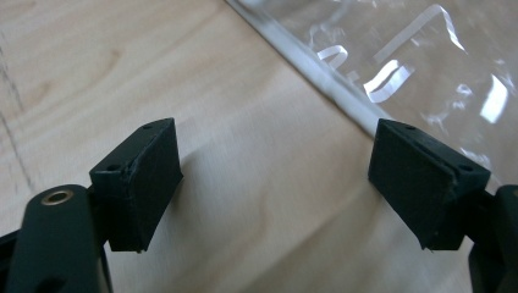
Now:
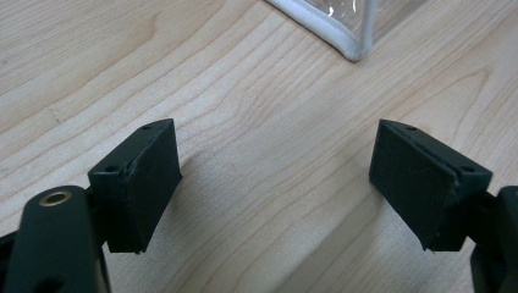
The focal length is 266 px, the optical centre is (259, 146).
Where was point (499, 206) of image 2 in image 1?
on the gripper
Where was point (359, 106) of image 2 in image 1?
out of view
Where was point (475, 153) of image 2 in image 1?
out of view
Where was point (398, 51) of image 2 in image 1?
out of view
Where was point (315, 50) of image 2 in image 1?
hidden
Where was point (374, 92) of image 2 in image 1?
out of view
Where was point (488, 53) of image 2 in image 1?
out of view
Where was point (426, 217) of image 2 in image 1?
on the gripper
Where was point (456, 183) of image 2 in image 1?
on the gripper
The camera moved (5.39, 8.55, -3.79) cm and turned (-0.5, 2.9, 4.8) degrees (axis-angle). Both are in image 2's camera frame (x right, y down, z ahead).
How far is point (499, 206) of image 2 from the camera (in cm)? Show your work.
Same point in image 1: it moves with the camera, so can't triangulate
Depth: about 5.5 cm
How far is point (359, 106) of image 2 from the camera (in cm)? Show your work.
Same point in image 1: out of view, so can't triangulate
Depth: about 12.1 cm
